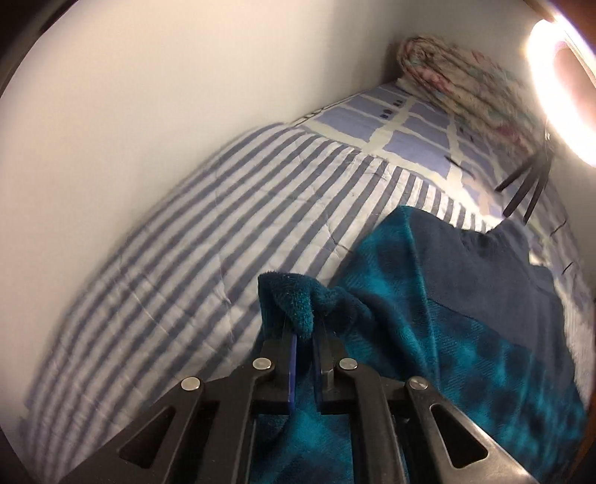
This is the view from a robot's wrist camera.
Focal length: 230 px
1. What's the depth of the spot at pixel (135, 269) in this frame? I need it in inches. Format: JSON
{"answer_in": 7.8}
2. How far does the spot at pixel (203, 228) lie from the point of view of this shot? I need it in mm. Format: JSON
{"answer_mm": 236}
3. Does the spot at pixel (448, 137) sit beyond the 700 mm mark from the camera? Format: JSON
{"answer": false}
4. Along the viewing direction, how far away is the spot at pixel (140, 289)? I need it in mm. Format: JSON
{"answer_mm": 191}
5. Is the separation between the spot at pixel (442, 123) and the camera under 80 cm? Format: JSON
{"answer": true}
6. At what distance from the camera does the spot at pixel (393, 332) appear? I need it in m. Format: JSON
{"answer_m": 0.142}
